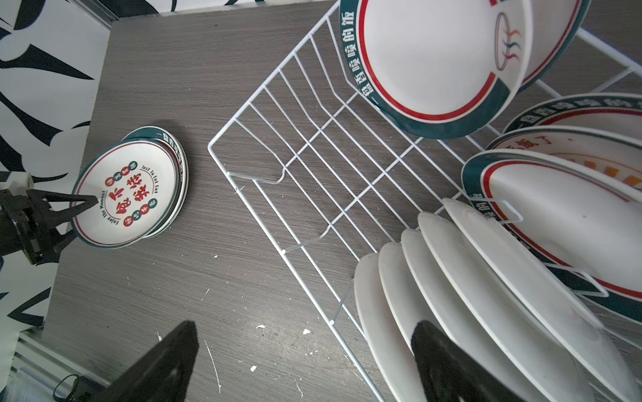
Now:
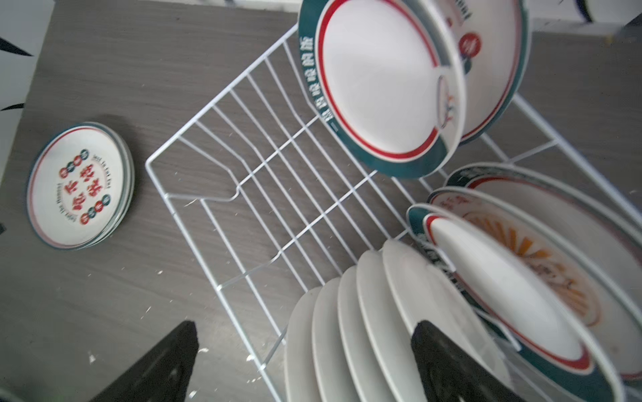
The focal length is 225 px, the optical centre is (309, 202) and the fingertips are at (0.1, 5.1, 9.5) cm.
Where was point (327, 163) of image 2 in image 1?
[370, 137]
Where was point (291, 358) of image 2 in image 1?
[365, 314]
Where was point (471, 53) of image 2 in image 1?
out of view
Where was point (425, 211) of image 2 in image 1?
[489, 159]
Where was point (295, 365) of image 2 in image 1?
[370, 320]
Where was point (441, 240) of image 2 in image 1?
[501, 193]
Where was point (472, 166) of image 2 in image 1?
[540, 106]
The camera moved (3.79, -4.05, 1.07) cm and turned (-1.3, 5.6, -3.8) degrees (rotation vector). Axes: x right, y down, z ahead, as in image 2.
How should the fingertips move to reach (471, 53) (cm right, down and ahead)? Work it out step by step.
Match in image 1: out of view, so can't triangulate
Depth ≈ 18.8 cm
Right of the camera ≈ 13.6 cm
Down from the camera ≈ -11.7 cm
Offset = (right, down, depth) - fingertips = (13.6, -11.7, 18.8) - (0.1, 5.1, 9.5) = (13.5, -16.8, 9.3) cm
Would closing now pinch that exact spot? no
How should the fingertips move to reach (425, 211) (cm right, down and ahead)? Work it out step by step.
Match in image 1: (489, 159)
Lens distortion: small, but non-square pixels can throw off triangulation
Depth ≈ 21.2 cm
Right of the camera ≈ 11.0 cm
Down from the camera ≈ 0.7 cm
Offset = (right, down, depth) - fingertips = (11.0, 0.7, 21.2) - (0.1, 5.1, 9.5) = (10.9, -4.4, 11.7) cm
Would closing now pinch that exact spot? no
